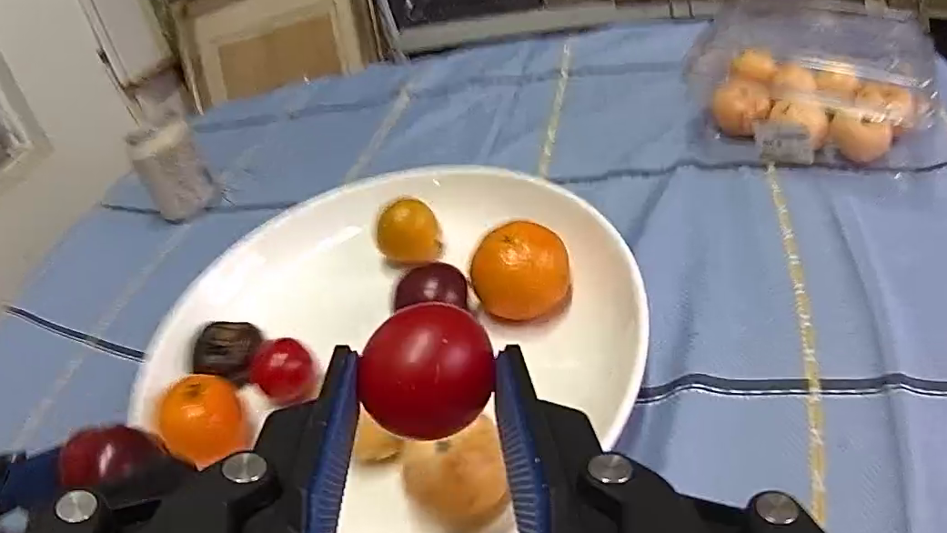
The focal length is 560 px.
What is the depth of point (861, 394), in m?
0.178
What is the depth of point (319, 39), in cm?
134.7
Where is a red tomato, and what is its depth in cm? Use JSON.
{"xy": [428, 371], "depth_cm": 11.5}
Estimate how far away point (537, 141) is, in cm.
41.4
